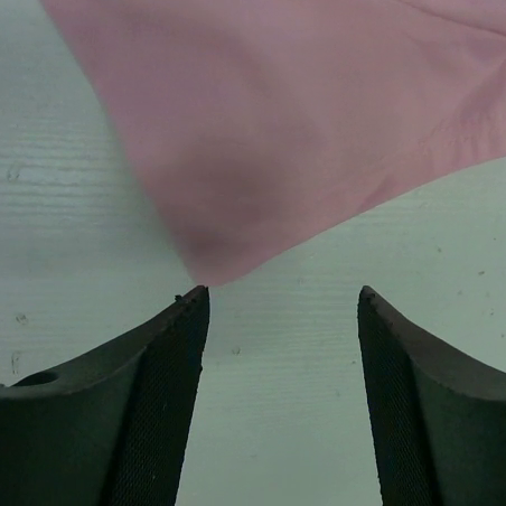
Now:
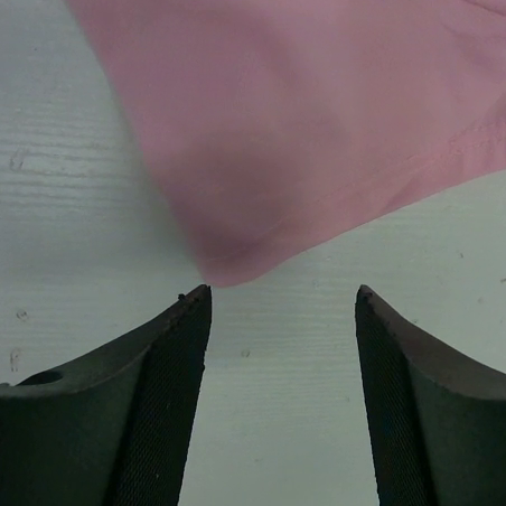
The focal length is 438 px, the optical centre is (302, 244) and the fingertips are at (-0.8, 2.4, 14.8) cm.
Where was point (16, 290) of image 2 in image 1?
[15, 295]
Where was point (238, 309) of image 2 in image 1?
[227, 307]
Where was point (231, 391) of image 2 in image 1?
[223, 388]
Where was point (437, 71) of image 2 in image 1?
[402, 77]
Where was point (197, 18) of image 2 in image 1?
[177, 36]
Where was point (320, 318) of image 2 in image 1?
[307, 314]
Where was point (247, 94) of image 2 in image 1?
[227, 104]
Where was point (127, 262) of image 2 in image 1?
[119, 265]
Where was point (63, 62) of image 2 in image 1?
[54, 80]
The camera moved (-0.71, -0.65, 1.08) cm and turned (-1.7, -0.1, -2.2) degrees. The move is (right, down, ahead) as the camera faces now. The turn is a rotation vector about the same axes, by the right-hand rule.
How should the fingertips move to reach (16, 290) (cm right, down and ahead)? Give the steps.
Same point in image 1: (15, 295)
Lens distortion: small
With the camera's turn undone = (15, 295) rotated by (1.7, 0.1, 2.2) degrees = (15, 271)
Parallax in y = 271 − 290 = -19 px
Pixels from centre = 271 − 244 = 27 px
Depth = (focal length × move down − pixels from centre × move ahead) ÷ parallax = (438 × (-0.65) − 27 × 1.08) ÷ (-19) = (-284.7 − 29.16) ÷ (-19) = -313.86 ÷ (-19) = 16.5 cm
Right of the camera ≈ -11.0 cm
Down from the camera ≈ 1.8 cm
Offset = (right, down, depth) − fingertips = (-11.0, 1.8, 16.5) − (-0.8, 2.4, 14.8) = (-10.2, -0.6, 1.7) cm
Between the fingers? no
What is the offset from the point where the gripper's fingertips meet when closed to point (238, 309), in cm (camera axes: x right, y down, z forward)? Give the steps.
Same point in image 1: (227, 307)
Lens distortion: small
With the camera's turn undone = (227, 307) rotated by (1.7, 0.1, 2.2) degrees = (226, 291)
Parallax in y = 291 − 309 = -18 px
Pixels from centre = 291 − 244 = 47 px
Depth = (focal length × move down − pixels from centre × move ahead) ÷ parallax = (438 × (-0.65) − 47 × 1.08) ÷ (-18) = (-284.7 − 50.76) ÷ (-18) = -335.46 ÷ (-18) = 18.6 cm
Right of the camera = (x − centre x) × depth ÷ focal length = (238 − 302) × 18.6 ÷ 438 = -2.7 cm
Down from the camera = (y − centre y) × depth ÷ focal length = (309 − 244) × 18.6 ÷ 438 = 2.8 cm
Offset = (right, down, depth) − fingertips = (-2.7, 2.8, 18.6) − (-0.8, 2.4, 14.8) = (-1.9, 0.4, 3.8) cm
Between the fingers? no
